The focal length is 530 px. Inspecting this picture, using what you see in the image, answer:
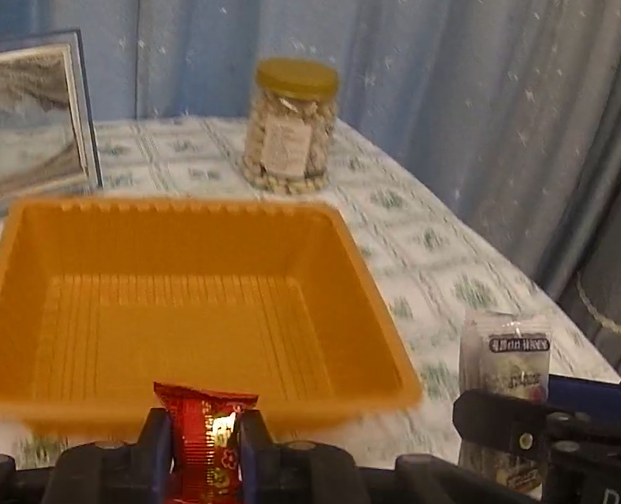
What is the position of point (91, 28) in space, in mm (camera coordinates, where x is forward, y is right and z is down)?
(624, -276, -303)

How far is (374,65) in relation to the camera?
0.95 m

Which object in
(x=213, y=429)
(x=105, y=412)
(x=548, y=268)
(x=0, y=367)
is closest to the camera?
(x=213, y=429)

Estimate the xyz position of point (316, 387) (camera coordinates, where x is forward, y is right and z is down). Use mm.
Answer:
(384, 6, 98)

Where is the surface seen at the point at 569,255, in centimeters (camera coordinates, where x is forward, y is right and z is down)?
(139.1, 74.0, -0.1)

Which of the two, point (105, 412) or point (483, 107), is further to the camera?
point (483, 107)

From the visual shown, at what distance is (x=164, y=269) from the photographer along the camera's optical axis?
434 millimetres

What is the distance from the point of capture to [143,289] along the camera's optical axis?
0.42 metres

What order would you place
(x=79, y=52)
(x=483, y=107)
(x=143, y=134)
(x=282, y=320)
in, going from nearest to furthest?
(x=282, y=320) < (x=79, y=52) < (x=143, y=134) < (x=483, y=107)

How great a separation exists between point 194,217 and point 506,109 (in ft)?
3.22

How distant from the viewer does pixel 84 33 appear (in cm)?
62.1

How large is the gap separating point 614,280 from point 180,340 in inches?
49.77

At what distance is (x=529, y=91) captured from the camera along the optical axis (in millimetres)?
1186

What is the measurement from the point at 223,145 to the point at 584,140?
3.223ft

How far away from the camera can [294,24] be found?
30.84 inches

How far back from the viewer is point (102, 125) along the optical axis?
0.69m

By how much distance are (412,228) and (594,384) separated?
42.2 cm

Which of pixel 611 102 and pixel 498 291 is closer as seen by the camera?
pixel 498 291

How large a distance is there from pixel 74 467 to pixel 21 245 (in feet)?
1.06

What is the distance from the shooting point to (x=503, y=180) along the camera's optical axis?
1.33 meters

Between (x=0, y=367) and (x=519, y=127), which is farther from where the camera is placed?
(x=519, y=127)

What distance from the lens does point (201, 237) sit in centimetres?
43.2

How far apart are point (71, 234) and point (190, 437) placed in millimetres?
312
